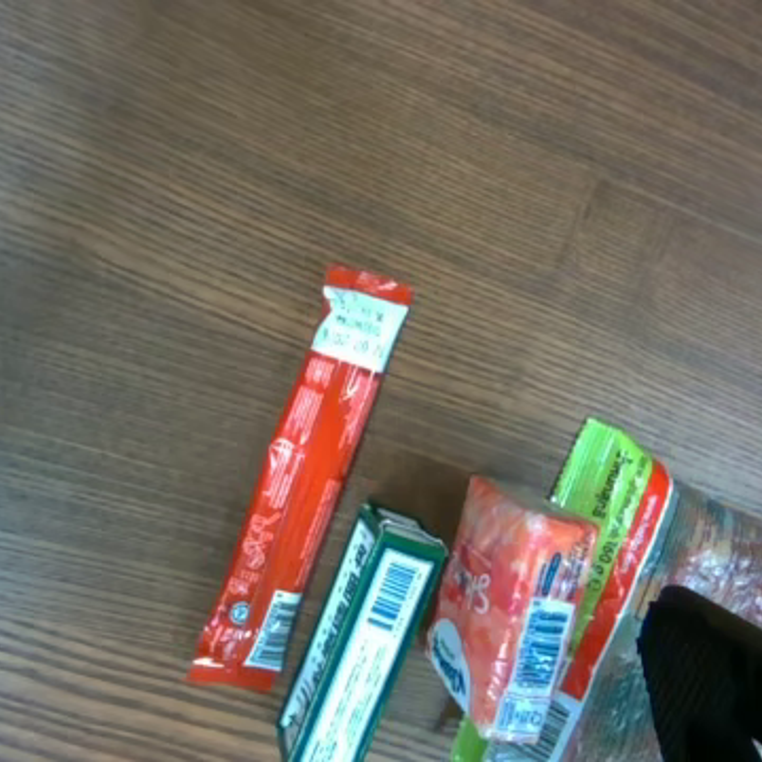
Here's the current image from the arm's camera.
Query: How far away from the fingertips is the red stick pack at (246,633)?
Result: approx 157 mm
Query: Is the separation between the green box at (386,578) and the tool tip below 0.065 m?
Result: no
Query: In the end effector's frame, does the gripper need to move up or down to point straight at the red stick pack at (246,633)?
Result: down
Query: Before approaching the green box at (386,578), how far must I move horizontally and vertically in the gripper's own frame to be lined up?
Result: 27 mm right, 83 mm down
